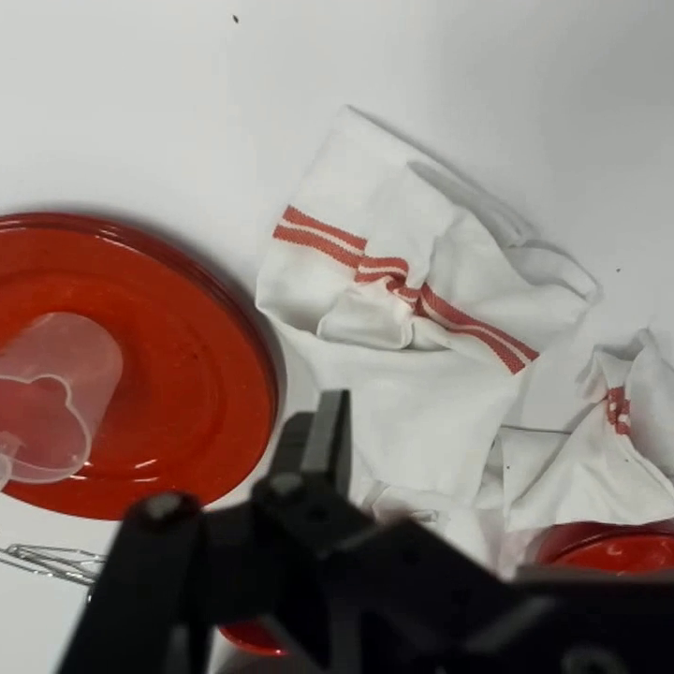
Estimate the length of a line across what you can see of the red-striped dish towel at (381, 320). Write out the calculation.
True size ≈ 19.3 cm
Opposite edges: (267, 253), (514, 399)
Apparent size = √((514 - 267)² + (399 - 253)²) = 287 px
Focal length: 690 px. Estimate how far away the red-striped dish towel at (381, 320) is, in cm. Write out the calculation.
Depth = focal length × true size / apparent size = 690 × 19.3 / 287 = 46.4 cm
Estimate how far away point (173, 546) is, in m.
0.097
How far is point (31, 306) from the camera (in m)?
0.450
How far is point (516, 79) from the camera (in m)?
0.383
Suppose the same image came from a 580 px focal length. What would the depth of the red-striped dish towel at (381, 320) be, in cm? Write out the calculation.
Depth = focal length × true size / apparent size = 580 × 19.3 / 287 = 39.0 cm
